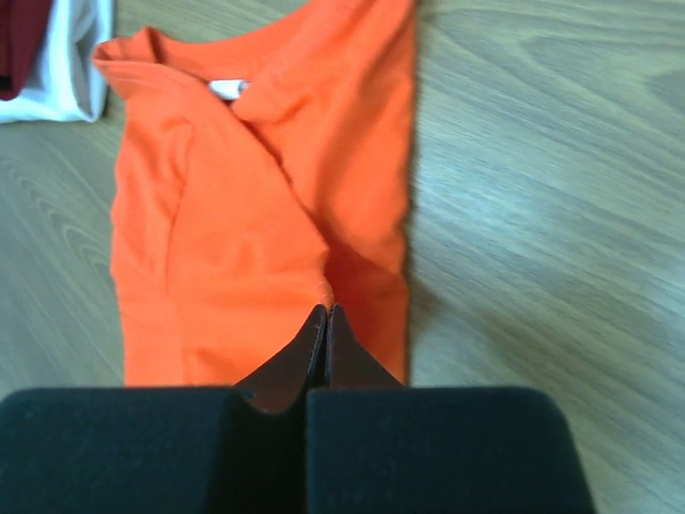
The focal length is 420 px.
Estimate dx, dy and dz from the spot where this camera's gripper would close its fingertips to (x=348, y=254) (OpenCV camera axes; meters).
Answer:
(0.007, -0.022, 0.043)

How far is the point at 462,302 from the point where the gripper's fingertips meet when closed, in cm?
6.2

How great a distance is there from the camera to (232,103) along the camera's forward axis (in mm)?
230

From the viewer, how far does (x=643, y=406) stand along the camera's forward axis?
0.470 feet

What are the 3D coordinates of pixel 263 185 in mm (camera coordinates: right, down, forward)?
(-42, -38, 215)

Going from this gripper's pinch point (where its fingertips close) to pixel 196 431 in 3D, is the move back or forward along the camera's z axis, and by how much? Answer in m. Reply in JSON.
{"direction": "back", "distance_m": 0.117}

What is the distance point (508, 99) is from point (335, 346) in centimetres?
12.3

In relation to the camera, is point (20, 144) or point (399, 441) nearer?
point (399, 441)

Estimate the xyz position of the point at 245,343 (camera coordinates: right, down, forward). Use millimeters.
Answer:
(-54, 45, 228)

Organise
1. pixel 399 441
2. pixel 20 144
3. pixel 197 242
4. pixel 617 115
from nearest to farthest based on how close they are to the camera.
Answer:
pixel 399 441 → pixel 617 115 → pixel 197 242 → pixel 20 144

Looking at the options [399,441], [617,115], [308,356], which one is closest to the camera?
[399,441]

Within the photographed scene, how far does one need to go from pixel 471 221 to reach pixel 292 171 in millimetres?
87

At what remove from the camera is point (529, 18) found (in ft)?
0.52

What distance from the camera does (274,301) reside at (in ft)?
0.69

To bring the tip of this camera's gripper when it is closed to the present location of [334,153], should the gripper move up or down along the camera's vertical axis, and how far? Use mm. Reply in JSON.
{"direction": "up", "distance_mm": 67}

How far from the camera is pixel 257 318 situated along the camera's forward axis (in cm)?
22.1

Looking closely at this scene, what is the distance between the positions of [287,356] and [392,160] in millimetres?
113

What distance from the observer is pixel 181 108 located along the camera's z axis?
250mm

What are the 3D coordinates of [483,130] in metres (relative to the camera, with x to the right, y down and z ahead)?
(0.056, -0.052, 0.170)

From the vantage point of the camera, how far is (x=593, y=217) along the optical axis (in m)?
0.15

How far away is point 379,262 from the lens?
188mm

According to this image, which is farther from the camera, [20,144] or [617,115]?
[20,144]

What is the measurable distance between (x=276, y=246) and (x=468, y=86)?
111 mm

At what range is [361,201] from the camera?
0.19 meters

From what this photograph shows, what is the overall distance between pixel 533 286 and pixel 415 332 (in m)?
0.06

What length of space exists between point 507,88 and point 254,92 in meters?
0.12
